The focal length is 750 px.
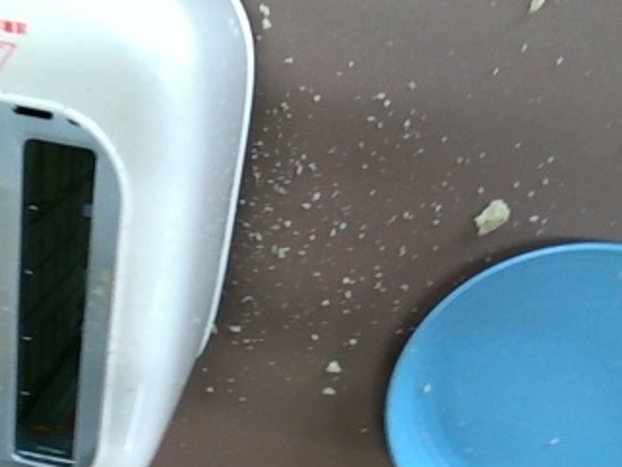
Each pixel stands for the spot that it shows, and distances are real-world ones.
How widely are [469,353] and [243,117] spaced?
0.599ft

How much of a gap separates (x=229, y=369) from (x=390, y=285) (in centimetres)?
10.7

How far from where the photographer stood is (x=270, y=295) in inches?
16.80

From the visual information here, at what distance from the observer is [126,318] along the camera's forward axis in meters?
0.256

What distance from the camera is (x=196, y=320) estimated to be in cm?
33.4

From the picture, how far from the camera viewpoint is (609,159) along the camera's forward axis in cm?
40.1

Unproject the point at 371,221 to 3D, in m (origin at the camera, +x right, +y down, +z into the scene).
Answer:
(0.031, -0.005, 0.413)

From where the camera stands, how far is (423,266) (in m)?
0.419

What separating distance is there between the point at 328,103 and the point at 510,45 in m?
0.091

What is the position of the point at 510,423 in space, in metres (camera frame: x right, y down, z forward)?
(0.116, 0.111, 0.441)

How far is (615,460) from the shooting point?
445mm

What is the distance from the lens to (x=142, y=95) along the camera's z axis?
0.237 meters

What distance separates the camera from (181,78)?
0.799 feet

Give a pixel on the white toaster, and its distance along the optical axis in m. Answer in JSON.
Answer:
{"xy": [150, 84], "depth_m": 0.237}

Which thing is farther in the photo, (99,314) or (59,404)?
(59,404)

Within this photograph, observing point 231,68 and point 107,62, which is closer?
point 107,62

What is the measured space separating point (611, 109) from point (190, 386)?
272 millimetres

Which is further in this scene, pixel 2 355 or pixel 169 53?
pixel 2 355
